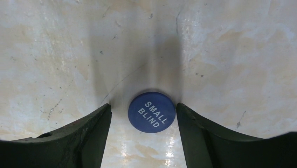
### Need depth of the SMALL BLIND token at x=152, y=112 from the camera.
14.7 centimetres

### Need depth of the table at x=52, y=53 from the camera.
12.8 centimetres

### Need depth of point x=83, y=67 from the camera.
13.4 centimetres

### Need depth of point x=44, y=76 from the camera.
13.7 centimetres

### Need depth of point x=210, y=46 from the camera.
12.8 centimetres

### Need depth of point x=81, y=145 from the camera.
8.1 centimetres

